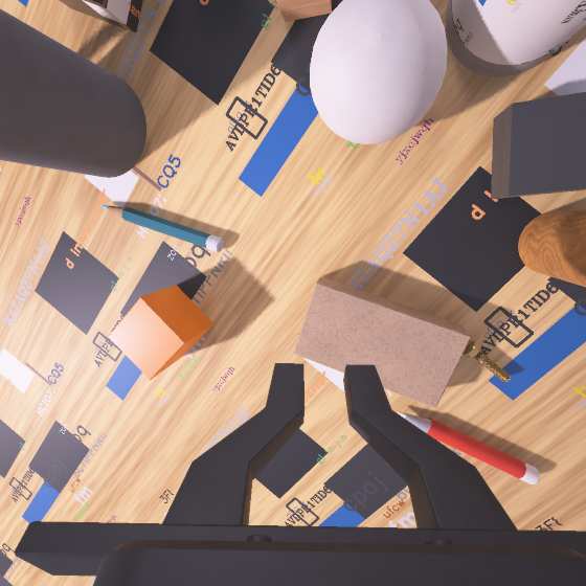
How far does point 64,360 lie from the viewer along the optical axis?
296mm

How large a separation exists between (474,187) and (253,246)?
14.6 centimetres

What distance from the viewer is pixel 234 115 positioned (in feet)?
0.714

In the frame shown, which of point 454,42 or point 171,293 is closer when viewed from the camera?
point 454,42

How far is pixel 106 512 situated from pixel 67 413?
110mm

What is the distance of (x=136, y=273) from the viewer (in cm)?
26.0

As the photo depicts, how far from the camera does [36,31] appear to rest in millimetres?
165

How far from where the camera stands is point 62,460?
1.066ft

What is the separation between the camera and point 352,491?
0.851ft

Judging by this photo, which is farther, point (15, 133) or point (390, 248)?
point (390, 248)

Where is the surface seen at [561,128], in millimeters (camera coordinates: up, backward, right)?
(81, -160, 132)

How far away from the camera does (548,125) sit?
16.1 centimetres

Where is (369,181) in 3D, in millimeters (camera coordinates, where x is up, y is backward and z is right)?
(71, -208, 49)

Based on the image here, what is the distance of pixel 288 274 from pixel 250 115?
10.9 cm

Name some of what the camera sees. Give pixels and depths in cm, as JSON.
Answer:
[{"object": "cube", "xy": [160, 330], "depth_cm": 21.6}, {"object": "pencil", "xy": [168, 227], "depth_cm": 23.4}, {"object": "box", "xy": [382, 340], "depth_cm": 20.5}, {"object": "ball", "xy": [378, 67], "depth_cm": 13.7}, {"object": "mug", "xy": [64, 107], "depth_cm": 17.1}, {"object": "bolt", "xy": [485, 360], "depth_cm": 20.8}]

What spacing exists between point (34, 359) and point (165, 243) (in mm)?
185

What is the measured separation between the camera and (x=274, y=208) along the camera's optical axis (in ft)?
0.738

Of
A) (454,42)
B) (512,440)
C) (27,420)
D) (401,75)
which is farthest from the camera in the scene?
(27,420)
